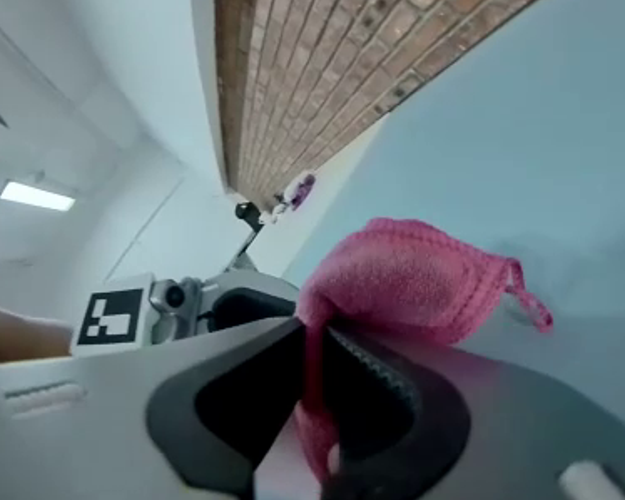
Would you say the pink cloth at column 410, row 280 or point column 475, row 37 is farther from the camera?
Point column 475, row 37
How much further away from here is point column 94, row 244 than point column 278, row 226? [cm]
198.5 cm
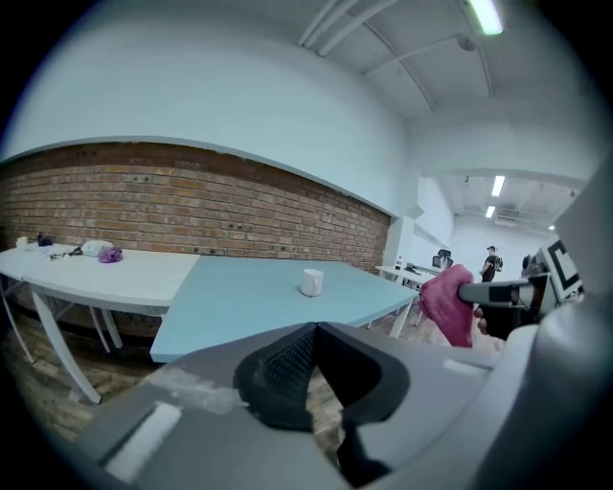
Would you say the mug at column 312, row 283 or point column 301, row 276 is farther from the camera?
Point column 301, row 276
How much further away from here is point column 426, row 230 than point column 340, row 139? [cm]
115.9 cm
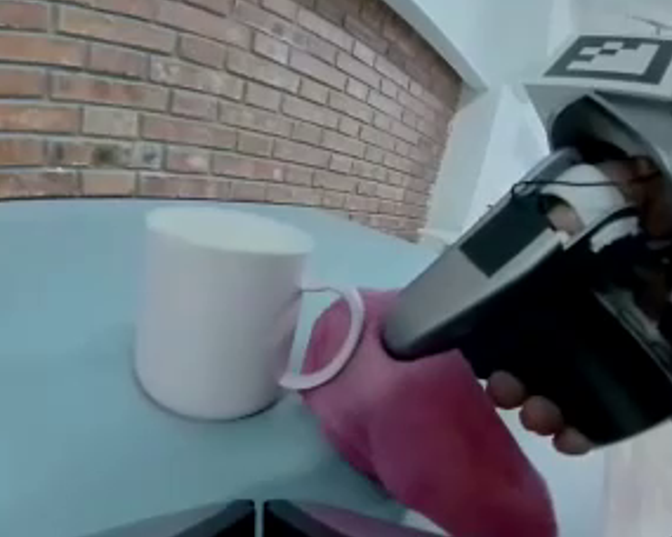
Would you say point column 60, row 12 or the white mug at column 218, row 314 is farther from the camera?
Point column 60, row 12
How much further away from here is point column 281, row 406 than the pink cloth at column 439, row 434? [cm]
6.1 cm
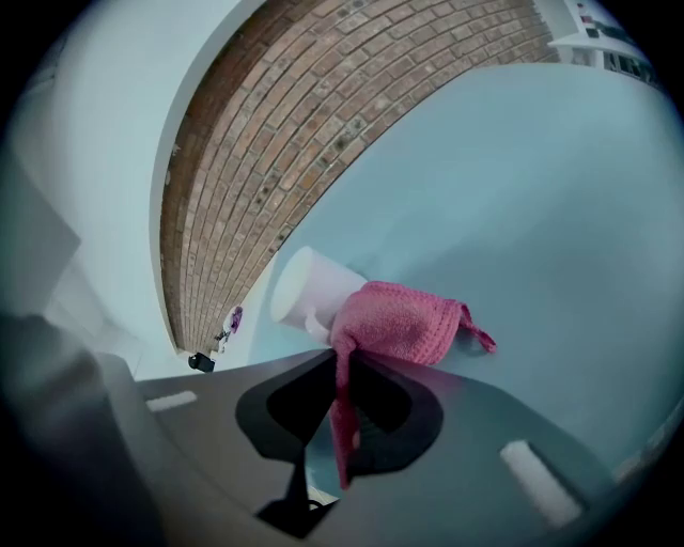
Would you say point column 296, row 166 or the pink cloth at column 402, row 319 is farther from the camera?
Point column 296, row 166
How much further away from here is point column 268, row 155 than point column 420, row 157? [cm]
24.3 cm
